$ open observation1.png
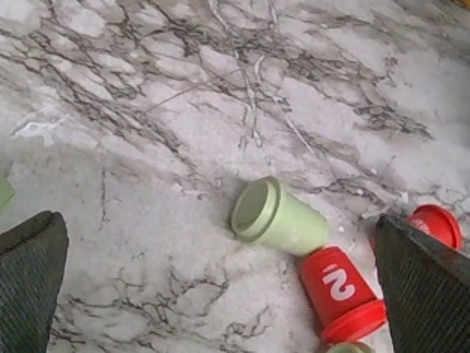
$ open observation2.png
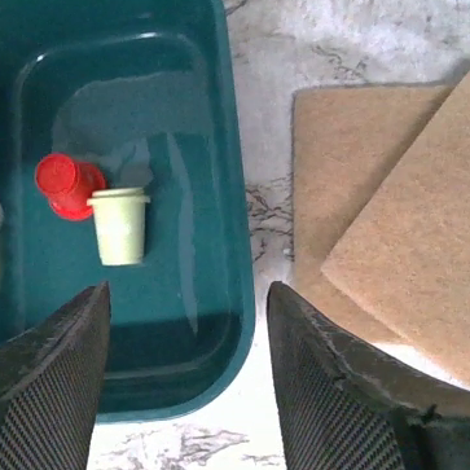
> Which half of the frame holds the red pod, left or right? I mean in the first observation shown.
Right.
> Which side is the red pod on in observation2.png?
Left.
